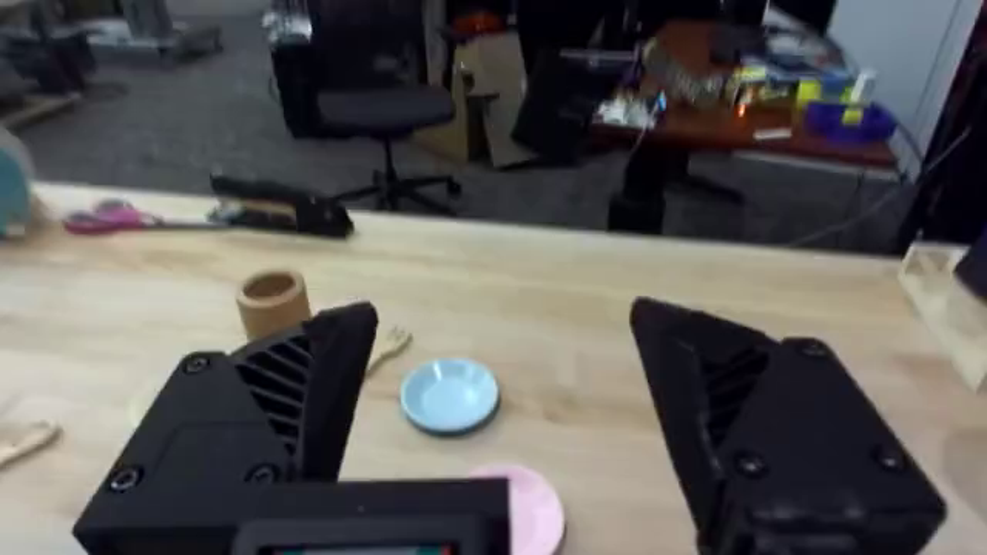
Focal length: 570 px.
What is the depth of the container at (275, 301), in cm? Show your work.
Actual span ≈ 5.6 cm
Edges: (240, 312), (305, 290)
Span in the image = √((305 - 240)² + (312 - 290)²) = 69 px
Depth = focal length × actual span / span in the image = 570 × 5.6 / 69 = 46.3 cm
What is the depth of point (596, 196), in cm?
277.9
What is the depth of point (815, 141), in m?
1.274
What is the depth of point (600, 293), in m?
0.593
